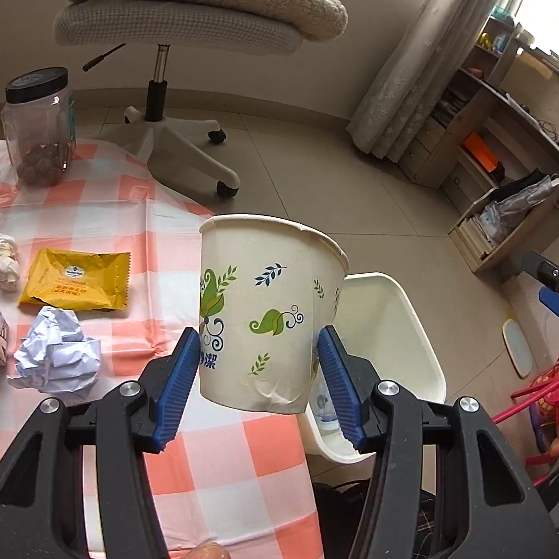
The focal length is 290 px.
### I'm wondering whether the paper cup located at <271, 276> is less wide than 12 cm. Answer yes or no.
yes

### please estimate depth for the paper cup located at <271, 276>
It's 10.7 cm away.

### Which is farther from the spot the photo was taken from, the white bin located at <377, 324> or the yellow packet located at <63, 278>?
The white bin is deeper.

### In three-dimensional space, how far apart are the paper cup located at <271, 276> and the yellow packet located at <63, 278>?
~26.1 cm

